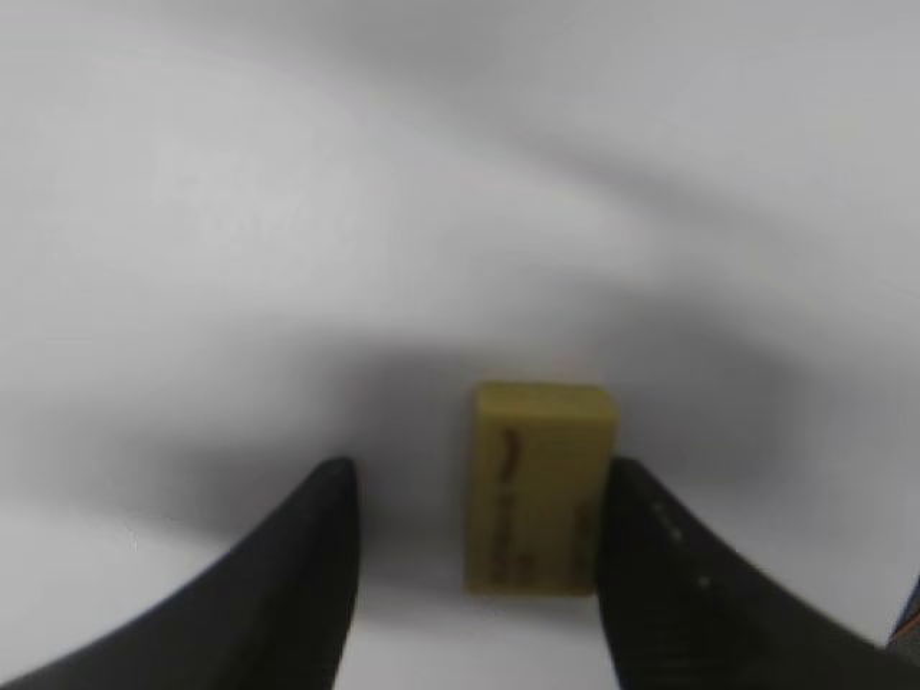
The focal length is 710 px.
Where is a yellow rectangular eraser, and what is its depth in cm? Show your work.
Pixel: (544, 434)
Edges: (534, 593), (548, 384)
Size in the image = √((548 − 534)² + (593 − 384)²) = 209 px
True size ≈ 3.3 cm
Depth = focal length × true size ÷ size in the image = 710 × 3.3 ÷ 209 = 11.2 cm
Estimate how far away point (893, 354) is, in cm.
11.4
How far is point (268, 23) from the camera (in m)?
0.10
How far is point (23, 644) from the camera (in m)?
0.12
